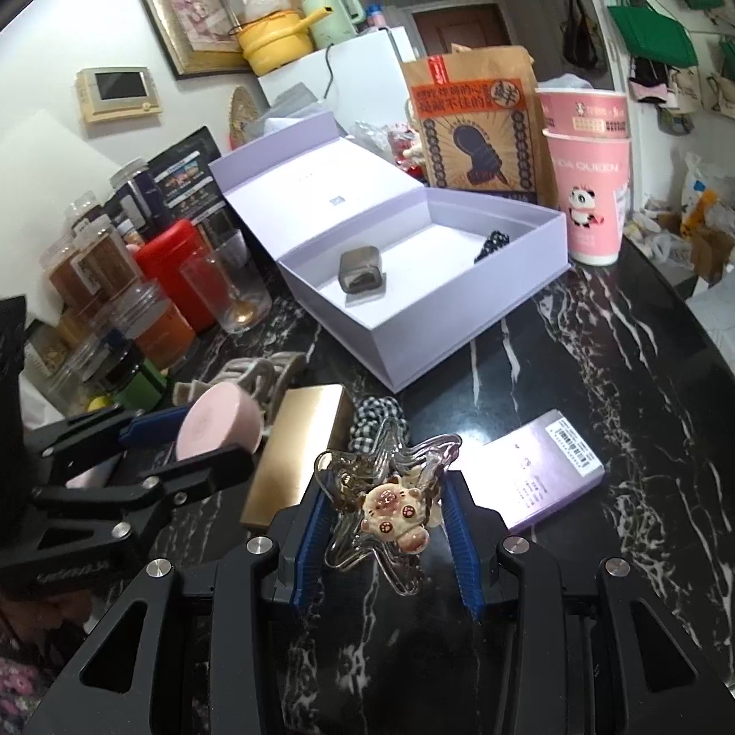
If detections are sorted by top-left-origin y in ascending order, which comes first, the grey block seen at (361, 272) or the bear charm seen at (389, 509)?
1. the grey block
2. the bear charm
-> 1
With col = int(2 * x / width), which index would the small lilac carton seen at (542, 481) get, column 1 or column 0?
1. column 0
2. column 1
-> 2
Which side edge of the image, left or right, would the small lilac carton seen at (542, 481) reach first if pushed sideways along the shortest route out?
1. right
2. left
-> 1
